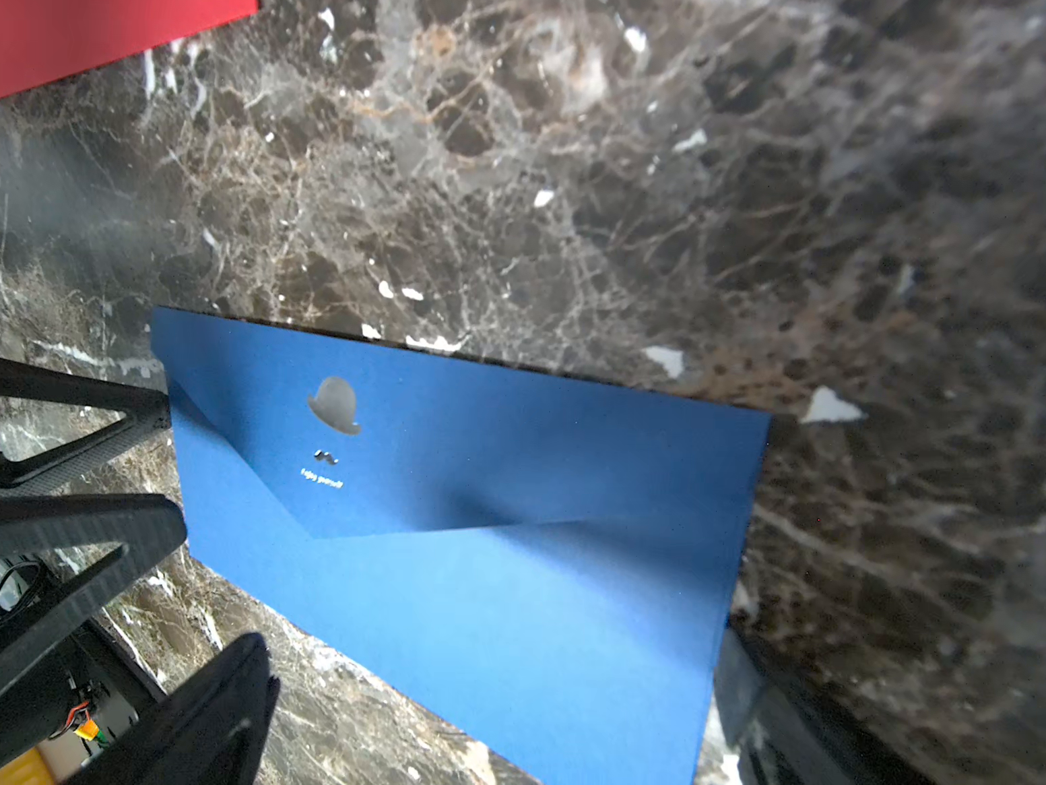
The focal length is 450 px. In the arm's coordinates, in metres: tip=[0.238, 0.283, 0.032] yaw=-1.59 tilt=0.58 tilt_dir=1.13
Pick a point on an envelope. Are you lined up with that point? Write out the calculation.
Envelope: pixel (482, 536)
Spot straight below the gripper: (543, 585)
Offset right in the picture: about -0.017 m
Offset up in the picture: about 0.008 m
Picture right, in the arm's axes = (cos(yaw), sin(yaw)) = (cos(-1.59), sin(-1.59)) = (-0.019, -1.000)
Picture up, in the arm's axes = (-sin(yaw), cos(yaw)) = (1.000, -0.019)
Move = offset right * picture right + offset up * picture up = -0.017 * (-0.019, -1.000) + 0.008 * (1.000, -0.019) = (0.008, 0.017) m
New position = tip + move = (0.238, 0.283) + (0.008, 0.017) = (0.246, 0.300) m
Length of the move = sqrt(0.008^2 + 0.017^2) = 0.019 m
Lined up (within 0.02 m)? 0.019 < 0.02, so yes
